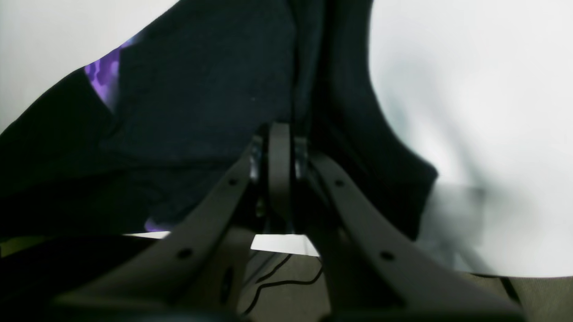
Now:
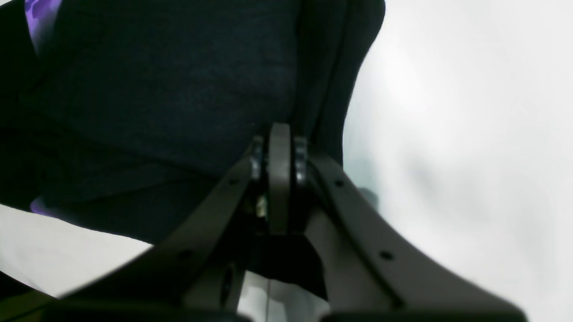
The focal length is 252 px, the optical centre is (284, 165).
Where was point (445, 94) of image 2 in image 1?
out of view
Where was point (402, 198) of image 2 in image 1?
[419, 70]
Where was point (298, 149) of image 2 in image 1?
on the gripper
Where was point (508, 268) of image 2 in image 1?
[569, 120]
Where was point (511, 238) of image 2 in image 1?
[567, 82]
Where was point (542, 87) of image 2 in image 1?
out of view
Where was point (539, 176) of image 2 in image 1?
out of view
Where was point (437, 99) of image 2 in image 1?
out of view
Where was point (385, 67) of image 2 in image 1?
out of view
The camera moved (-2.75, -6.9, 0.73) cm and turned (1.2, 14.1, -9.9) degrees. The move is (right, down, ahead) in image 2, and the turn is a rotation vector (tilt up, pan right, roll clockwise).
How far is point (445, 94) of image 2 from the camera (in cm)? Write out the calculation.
In image 1: out of view, so can't triangulate
Depth by eye: about 16.4 cm
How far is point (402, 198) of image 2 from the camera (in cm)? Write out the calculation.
In image 1: (419, 70)
Lens distortion: small
Without the rotation = (419, 70) rotated by (-1.2, -14.1, 9.9) degrees = (359, 102)
Shift in y = 102 - 198 = -96 px
Pixels from centre = 102 - 165 = -63 px
Depth = (focal length * move down - pixels from centre * move ahead) / shift = (252 * (-6.9) - (-63) * 0.73) / (-96) = (-1738.8 - (-45.99)) / (-96) = -1692.81 / (-96) = 17.6 cm
